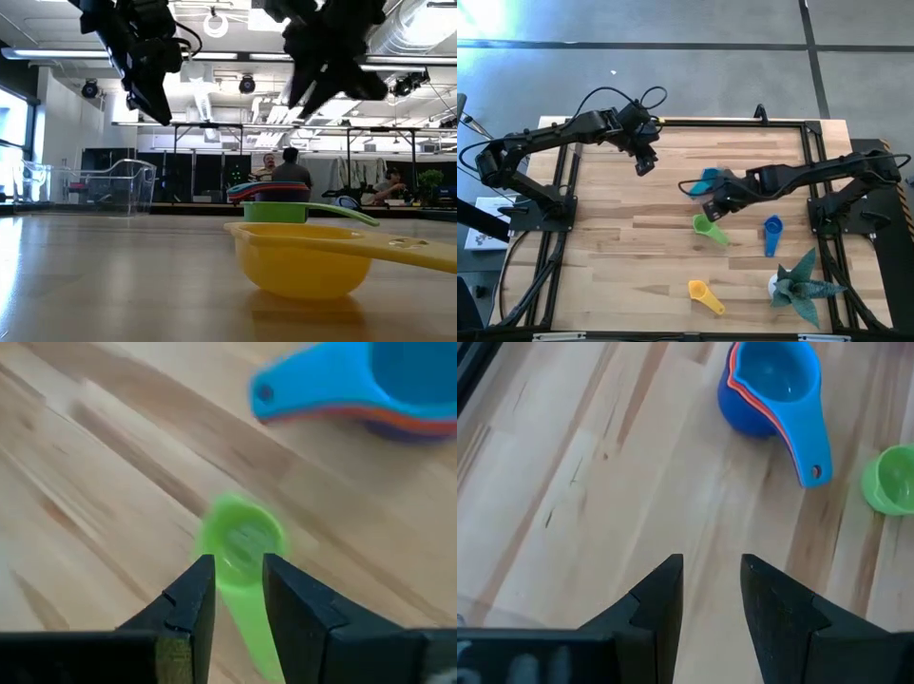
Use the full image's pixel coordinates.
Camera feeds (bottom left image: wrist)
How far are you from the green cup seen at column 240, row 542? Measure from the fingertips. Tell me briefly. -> Looks like 13.8 cm.
